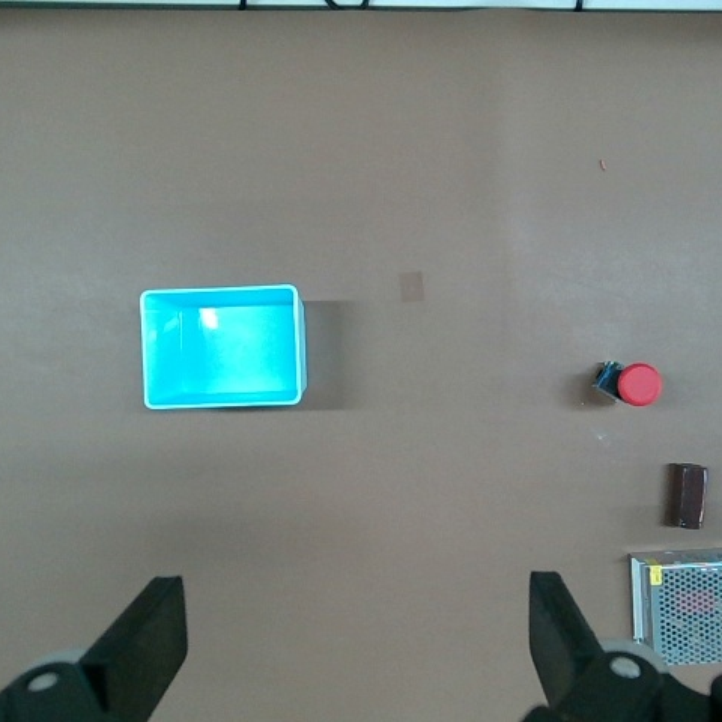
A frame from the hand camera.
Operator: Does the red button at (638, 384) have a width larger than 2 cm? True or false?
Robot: true
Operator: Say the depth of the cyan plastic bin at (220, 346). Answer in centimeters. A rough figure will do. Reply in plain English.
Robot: The cyan plastic bin at (220, 346) is at a depth of 60 cm.
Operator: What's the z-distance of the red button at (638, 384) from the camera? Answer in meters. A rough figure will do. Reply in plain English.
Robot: The camera is separated from the red button at (638, 384) by 0.53 m.
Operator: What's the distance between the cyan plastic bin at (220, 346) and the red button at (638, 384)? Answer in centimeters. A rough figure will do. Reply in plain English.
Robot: The direct distance between the cyan plastic bin at (220, 346) and the red button at (638, 384) works out to 41 cm.
